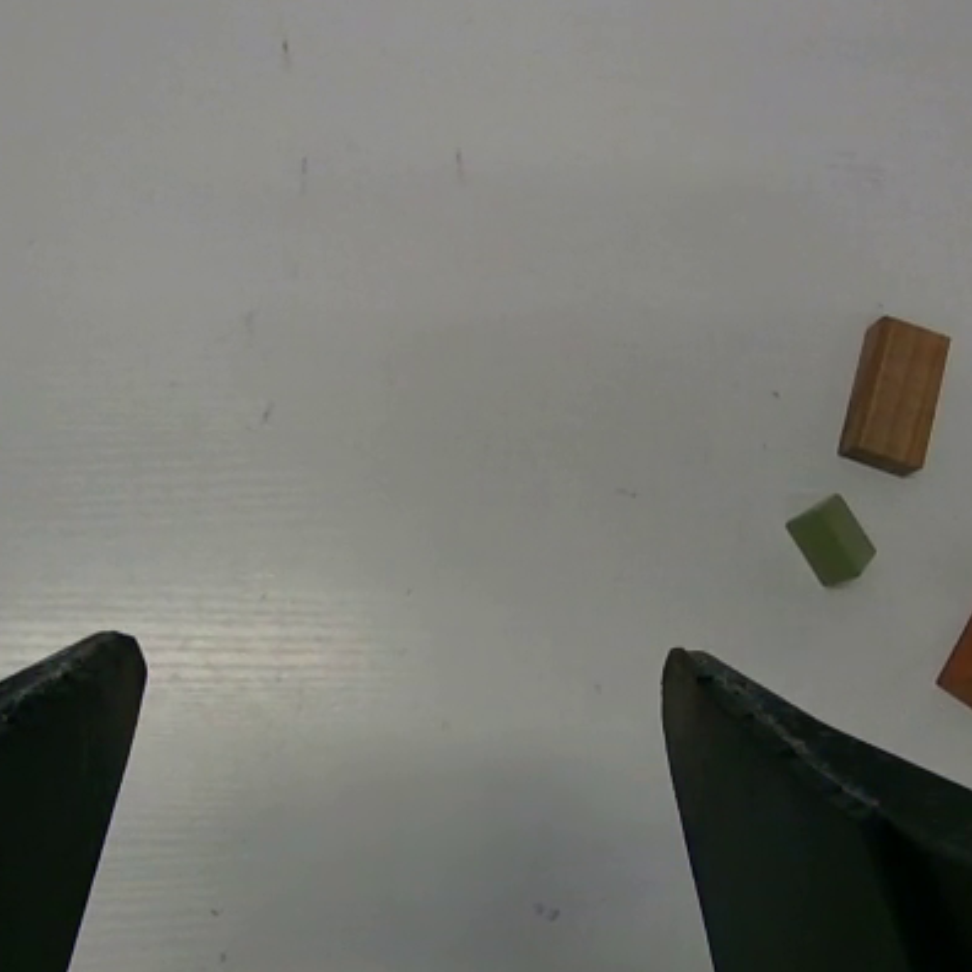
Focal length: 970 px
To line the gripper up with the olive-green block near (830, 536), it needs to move 16 centimetres right.
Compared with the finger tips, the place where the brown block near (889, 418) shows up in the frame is higher.
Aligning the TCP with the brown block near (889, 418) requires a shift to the right.
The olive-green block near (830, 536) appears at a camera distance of 37 centimetres.
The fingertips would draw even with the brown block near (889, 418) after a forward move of 20 centimetres.
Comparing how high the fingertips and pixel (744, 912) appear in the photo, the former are higher.
